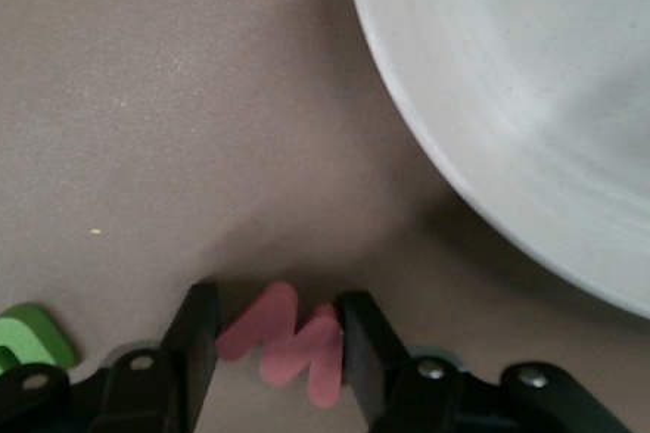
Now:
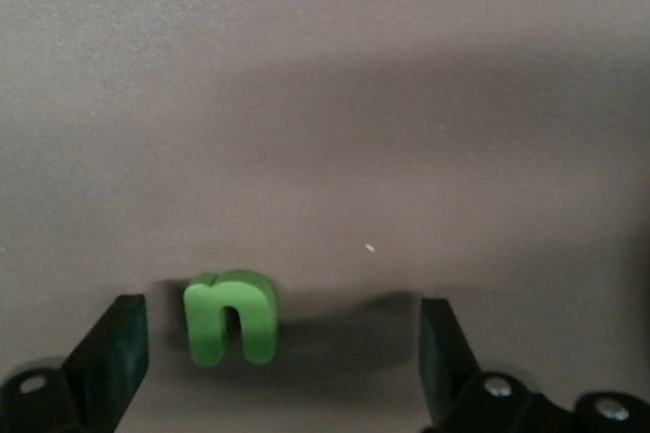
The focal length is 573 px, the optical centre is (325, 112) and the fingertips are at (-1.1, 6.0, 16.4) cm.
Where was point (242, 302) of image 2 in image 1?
[9, 339]
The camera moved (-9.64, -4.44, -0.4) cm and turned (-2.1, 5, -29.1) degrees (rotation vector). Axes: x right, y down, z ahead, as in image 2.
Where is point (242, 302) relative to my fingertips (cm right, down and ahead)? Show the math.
Match in image 1: (9, 339)
Lens distortion: small
Without the rotation = (9, 339) rotated by (2.1, -5, 29.1) degrees = (-126, 125)
Shift in x = -126 − 242 = -368 px
Pixels from centre = -126 − 325 = -451 px
Depth = (focal length × move right − pixels from centre × move ahead) ÷ shift = (573 × (-9.64) − (-451) × (-0.4)) ÷ (-368) = (-5523.72 − 180.4) ÷ (-368) = -5704.12 ÷ (-368) = 15.5 cm
Right of the camera = (x − centre x) × depth ÷ focal length = (242 − 325) × 15.5 ÷ 573 = -2.2 cm
Down from the camera = (y − centre y) × depth ÷ focal length = (302 − 112) × 15.5 ÷ 573 = 5.1 cm
Offset = (right, down, depth) − fingertips = (-2.2, 5.1, 15.5) − (-1.1, 6.0, 16.4) = (-1.1, -0.9, -0.9) cm
Would closing now pinch that exact spot? yes
